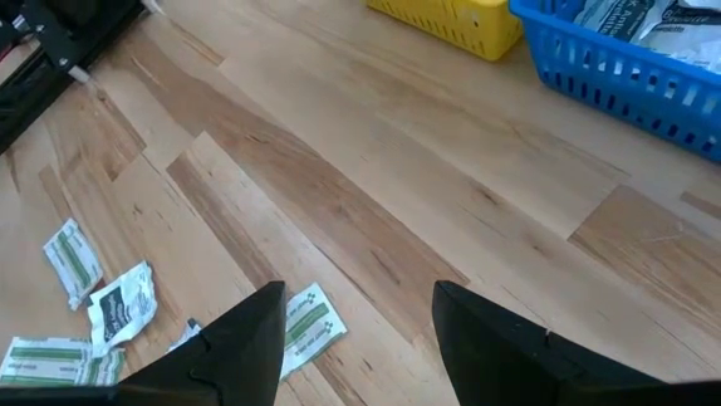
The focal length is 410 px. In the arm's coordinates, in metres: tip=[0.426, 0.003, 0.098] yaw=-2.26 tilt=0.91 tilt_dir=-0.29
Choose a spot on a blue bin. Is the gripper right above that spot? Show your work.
Blue bin: at (655, 92)
Spot straight below the gripper: (447, 352)
Error right in the image ≈ 0.103 m
Error up in the image ≈ 0.092 m
Image right, in the arm's axes = (cos(yaw), sin(yaw)) = (cos(-2.26), sin(-2.26)) = (-0.636, -0.772)
Image up, in the arm's axes = (-sin(yaw), cos(yaw)) = (0.772, -0.636)
Move = error right × image right + error up × image up = 0.103 × (-0.636, -0.772) + 0.092 × (0.772, -0.636) = (0.006, -0.138) m
New position = tip + move = (0.426, 0.003) + (0.006, -0.138) = (0.432, -0.135) m
Distance to move = √(0.006² + (-0.138)²) = 0.138 m
Lined up (within 0.02 m)? 0.138 ≥ 0.02, so no
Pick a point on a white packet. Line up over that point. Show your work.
White packet: at (122, 308)
Spot straight below the gripper: (447, 352)
Error right in the image ≈ -0.212 m
Error up in the image ≈ 0.039 m
Image right, in the arm's axes = (cos(yaw), sin(yaw)) = (cos(-2.26), sin(-2.26)) = (-0.636, -0.772)
Image up, in the arm's axes = (-sin(yaw), cos(yaw)) = (0.772, -0.636)
Move = error right × image right + error up × image up = -0.212 × (-0.636, -0.772) + 0.039 × (0.772, -0.636) = (0.165, 0.139) m
New position = tip + move = (0.426, 0.003) + (0.165, 0.139) = (0.591, 0.142) m
Distance to move = √(0.165² + 0.139²) = 0.216 m
Lined up before moving (within 0.02 m)? 0.216 ≥ 0.02, so no
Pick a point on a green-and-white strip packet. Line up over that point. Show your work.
Green-and-white strip packet: at (69, 250)
Spot straight below the gripper: (447, 352)
Error right in the image ≈ -0.290 m
Error up in the image ≈ 0.095 m
Image right, in the arm's axes = (cos(yaw), sin(yaw)) = (cos(-2.26), sin(-2.26)) = (-0.636, -0.772)
Image up, in the arm's axes = (-sin(yaw), cos(yaw)) = (0.772, -0.636)
Move = error right × image right + error up × image up = -0.290 × (-0.636, -0.772) + 0.095 × (0.772, -0.636) = (0.258, 0.163) m
New position = tip + move = (0.426, 0.003) + (0.258, 0.163) = (0.684, 0.166) m
Distance to move = √(0.258² + 0.163²) = 0.305 m
Lined up before moving (within 0.02 m)? 0.305 ≥ 0.02, so no
